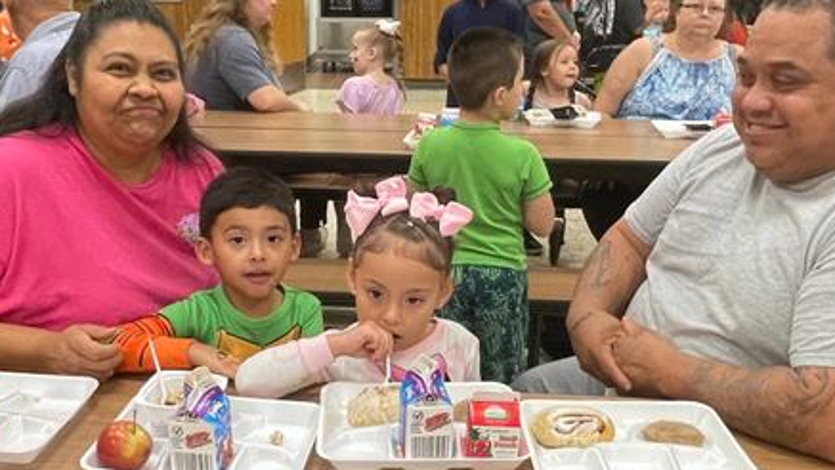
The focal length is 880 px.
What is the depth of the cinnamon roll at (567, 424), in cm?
142.3
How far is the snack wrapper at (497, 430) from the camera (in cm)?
132.9
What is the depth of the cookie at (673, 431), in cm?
142.6
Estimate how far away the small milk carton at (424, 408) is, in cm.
133.4
